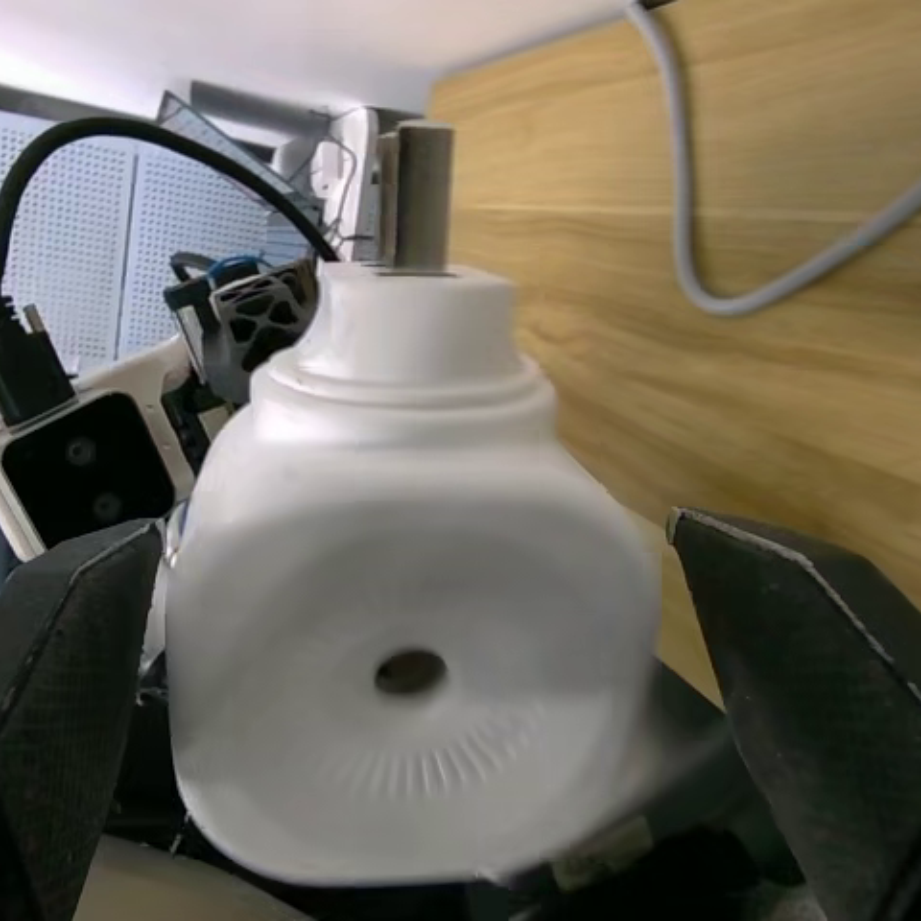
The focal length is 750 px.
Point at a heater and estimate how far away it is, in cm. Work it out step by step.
Location: (401, 661)
Endpoints: (386, 209), (429, 879)
Apparent size = sqrt((429 - 386)**2 + (879 - 209)**2) = 671 px
Physical size ~ 8.4 cm
Distance from the camera = focal length * physical size / apparent size = 750 * 8.4 / 671 = 9.4 cm
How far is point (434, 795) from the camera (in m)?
0.097
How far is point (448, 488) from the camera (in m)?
0.078
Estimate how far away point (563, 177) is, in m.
0.459
